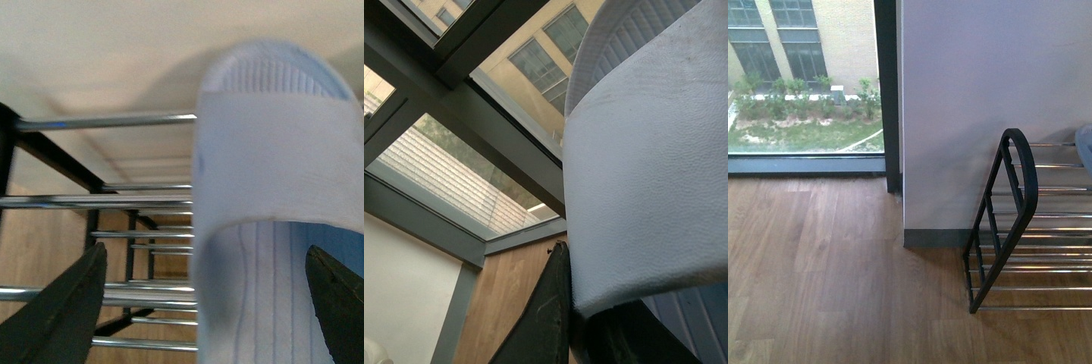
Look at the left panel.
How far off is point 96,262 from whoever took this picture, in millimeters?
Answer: It's 89 mm away.
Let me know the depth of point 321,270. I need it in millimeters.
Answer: I'd say 89 mm.
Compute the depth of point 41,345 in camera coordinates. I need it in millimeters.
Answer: That's 61 mm.
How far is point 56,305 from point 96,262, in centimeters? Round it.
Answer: Approximately 2 cm.
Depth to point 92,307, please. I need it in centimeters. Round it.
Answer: It's about 9 cm away.
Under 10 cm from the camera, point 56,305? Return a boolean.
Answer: True
